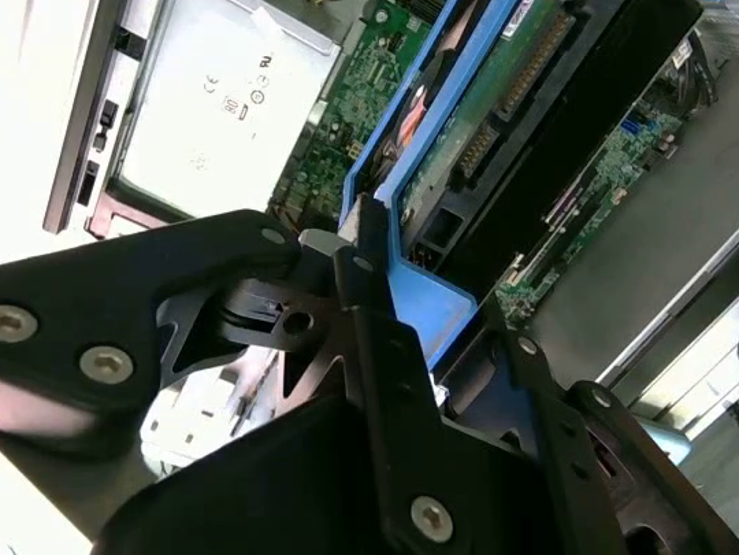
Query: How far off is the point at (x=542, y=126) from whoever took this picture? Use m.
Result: Looks like 0.122 meters.
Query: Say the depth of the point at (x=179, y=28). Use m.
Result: Approximately 0.255 meters.
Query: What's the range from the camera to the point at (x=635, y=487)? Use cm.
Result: 9.9 centimeters.
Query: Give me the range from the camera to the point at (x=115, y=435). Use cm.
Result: Roughly 6.4 centimeters from the viewpoint.
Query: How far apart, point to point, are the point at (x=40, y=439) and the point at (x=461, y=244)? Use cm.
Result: That's roughly 9.8 centimeters.
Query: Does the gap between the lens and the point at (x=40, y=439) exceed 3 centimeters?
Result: yes
